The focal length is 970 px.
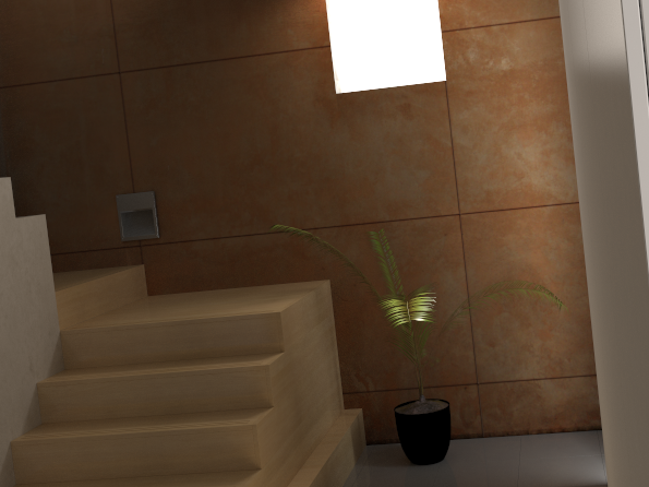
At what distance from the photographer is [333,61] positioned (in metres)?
5.20

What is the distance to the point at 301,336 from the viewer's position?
183 inches

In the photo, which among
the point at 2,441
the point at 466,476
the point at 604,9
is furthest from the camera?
the point at 466,476

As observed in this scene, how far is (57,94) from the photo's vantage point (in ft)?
18.2

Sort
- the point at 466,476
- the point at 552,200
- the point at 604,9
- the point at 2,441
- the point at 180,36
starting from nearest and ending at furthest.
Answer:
1. the point at 604,9
2. the point at 2,441
3. the point at 466,476
4. the point at 552,200
5. the point at 180,36

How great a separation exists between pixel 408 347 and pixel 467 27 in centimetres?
169

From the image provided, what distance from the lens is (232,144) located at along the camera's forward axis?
17.6ft

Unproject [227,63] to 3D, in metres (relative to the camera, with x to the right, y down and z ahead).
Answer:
(-0.53, -0.98, 5.32)

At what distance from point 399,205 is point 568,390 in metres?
1.33

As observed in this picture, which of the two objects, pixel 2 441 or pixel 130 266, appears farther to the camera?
pixel 130 266

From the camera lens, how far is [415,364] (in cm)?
526

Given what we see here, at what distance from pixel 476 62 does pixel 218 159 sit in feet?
4.95

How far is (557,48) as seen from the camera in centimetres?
491

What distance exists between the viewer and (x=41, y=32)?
5536mm

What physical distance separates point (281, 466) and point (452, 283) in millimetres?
1503

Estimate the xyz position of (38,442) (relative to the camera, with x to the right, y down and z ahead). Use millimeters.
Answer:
(-1158, 808, 4108)

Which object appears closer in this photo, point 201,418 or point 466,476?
point 201,418

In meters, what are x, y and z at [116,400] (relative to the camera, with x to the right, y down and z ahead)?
(-0.89, 0.67, 4.29)

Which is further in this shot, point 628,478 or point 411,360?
point 411,360

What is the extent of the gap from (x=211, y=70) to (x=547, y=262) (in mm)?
2102

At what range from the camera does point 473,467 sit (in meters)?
4.76

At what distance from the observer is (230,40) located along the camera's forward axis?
17.4 feet

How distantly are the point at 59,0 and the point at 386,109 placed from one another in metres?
1.95
